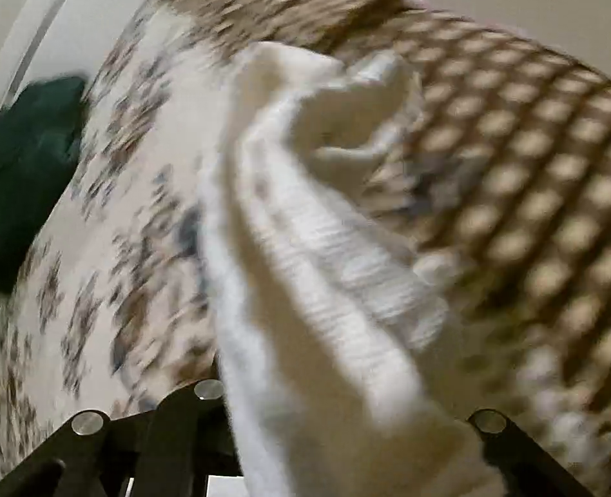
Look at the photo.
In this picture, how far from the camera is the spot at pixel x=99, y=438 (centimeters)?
Around 6.1 centimeters.
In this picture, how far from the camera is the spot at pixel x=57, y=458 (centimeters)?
Around 5.3 centimeters.
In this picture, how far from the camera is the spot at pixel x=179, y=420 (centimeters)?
Around 7.1 centimeters.
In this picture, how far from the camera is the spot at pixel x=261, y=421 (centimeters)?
Around 6.4 centimeters.
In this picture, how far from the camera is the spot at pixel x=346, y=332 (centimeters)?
Around 7.3 centimeters.
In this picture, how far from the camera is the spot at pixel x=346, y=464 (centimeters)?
Around 5.9 centimeters.
